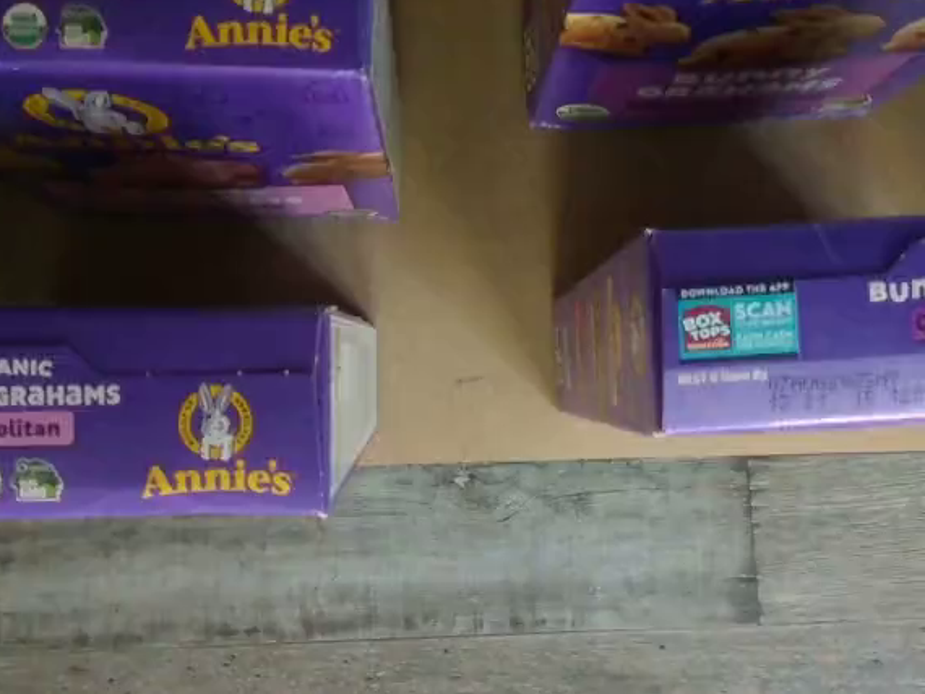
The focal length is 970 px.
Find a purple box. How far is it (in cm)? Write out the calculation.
Position in the image: (39, 415)
Opposite edges: (131, 312), (131, 514)
Apparent span = 514 − 312 = 202 px
Real span ≈ 4.3 cm
Distance = focal length × real span ÷ apparent span = 970 × 4.3 ÷ 202 = 20.6 cm
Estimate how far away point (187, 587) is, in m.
0.48
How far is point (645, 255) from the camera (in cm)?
21.3
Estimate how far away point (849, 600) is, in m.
0.47
